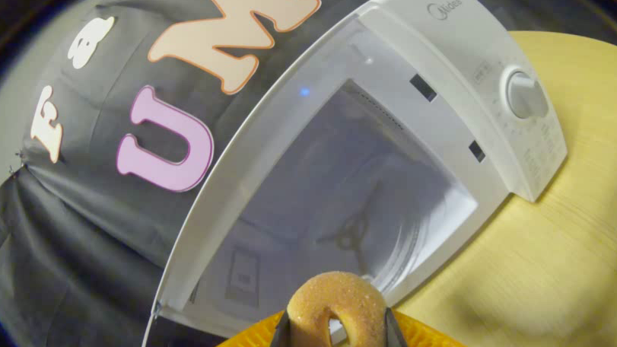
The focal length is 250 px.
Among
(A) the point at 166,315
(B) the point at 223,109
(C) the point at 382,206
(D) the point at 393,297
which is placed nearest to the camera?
(A) the point at 166,315

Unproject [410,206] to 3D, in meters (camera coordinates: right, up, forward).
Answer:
(0.121, -0.042, 0.268)

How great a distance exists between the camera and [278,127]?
14.4 centimetres

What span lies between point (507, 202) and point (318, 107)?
0.234 metres

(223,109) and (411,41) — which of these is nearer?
(411,41)

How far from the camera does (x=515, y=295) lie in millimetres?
133

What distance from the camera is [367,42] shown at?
12.7cm

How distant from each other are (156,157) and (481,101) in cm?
67.0

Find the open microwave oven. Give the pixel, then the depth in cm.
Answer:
[456,48], 10.6 cm

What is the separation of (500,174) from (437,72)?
5.06 inches

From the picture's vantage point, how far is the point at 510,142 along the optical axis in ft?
0.433

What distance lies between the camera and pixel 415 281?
8.56 inches

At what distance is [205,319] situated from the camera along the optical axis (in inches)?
8.01

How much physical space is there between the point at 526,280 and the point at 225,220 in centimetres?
26.8

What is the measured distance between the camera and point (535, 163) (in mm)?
140

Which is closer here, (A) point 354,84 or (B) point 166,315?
(A) point 354,84

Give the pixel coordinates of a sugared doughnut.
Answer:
(336, 325)

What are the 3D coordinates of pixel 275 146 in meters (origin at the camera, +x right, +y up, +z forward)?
(-0.021, 0.019, 0.149)

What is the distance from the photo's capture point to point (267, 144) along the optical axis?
0.484ft
